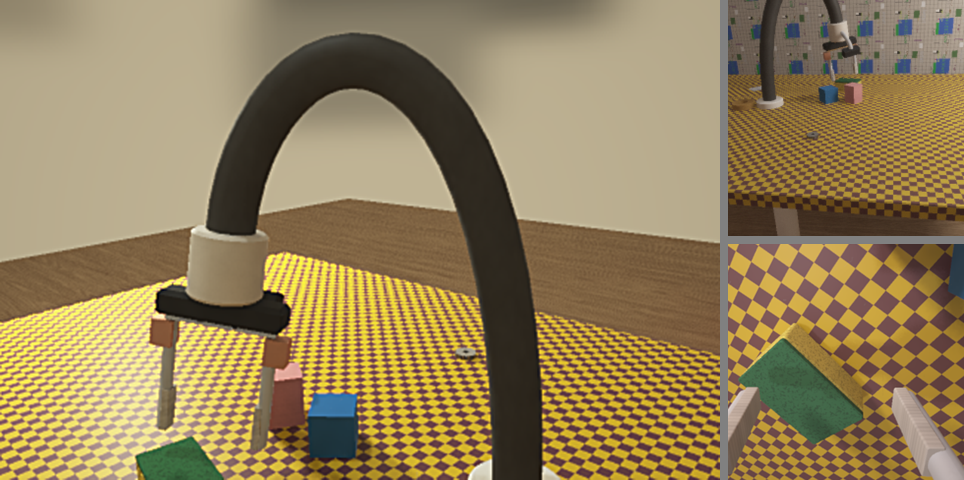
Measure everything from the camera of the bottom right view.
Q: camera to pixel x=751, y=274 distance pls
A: 140 millimetres
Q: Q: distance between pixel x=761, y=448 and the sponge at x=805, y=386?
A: 161 millimetres
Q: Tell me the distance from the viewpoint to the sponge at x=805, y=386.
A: 153 millimetres
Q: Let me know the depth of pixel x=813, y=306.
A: 153 millimetres
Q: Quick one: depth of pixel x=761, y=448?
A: 261 millimetres
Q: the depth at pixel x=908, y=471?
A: 259 millimetres
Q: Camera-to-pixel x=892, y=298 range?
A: 147 millimetres
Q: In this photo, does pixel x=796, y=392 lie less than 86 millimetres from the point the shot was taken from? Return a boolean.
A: false
